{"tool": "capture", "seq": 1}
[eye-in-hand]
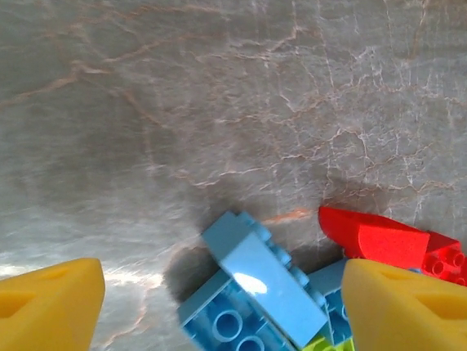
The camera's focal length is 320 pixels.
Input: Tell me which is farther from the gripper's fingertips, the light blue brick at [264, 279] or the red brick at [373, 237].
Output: the red brick
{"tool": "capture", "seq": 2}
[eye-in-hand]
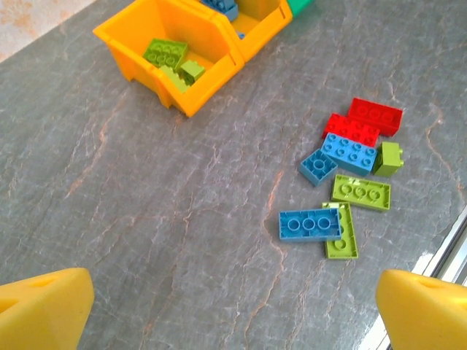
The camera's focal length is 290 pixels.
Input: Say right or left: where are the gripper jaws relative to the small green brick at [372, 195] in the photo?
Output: left
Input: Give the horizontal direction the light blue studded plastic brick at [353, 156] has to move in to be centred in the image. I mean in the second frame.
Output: left
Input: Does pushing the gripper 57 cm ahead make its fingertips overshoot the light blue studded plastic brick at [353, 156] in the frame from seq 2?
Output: yep
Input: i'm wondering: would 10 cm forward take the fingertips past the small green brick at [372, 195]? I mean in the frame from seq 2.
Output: nope
